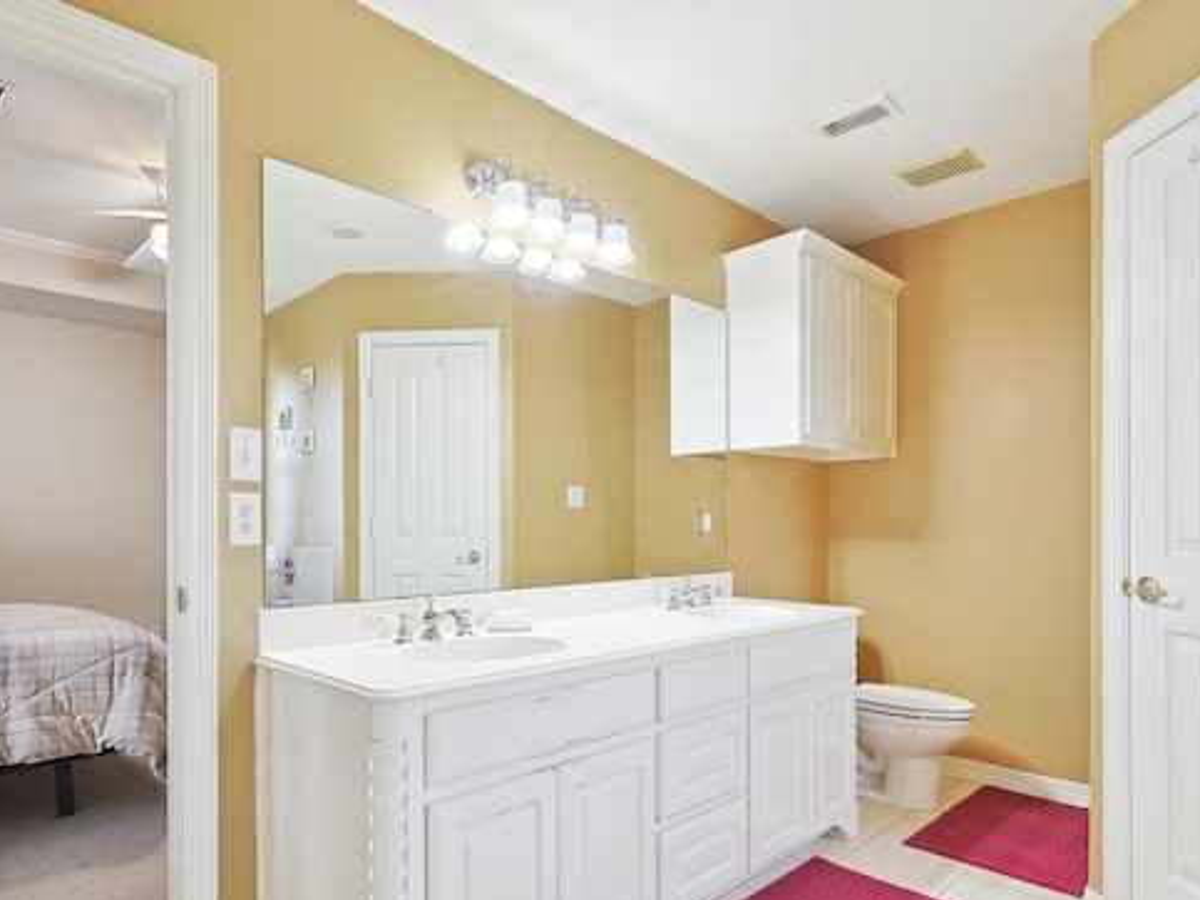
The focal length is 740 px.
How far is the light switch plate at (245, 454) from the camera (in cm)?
176.7
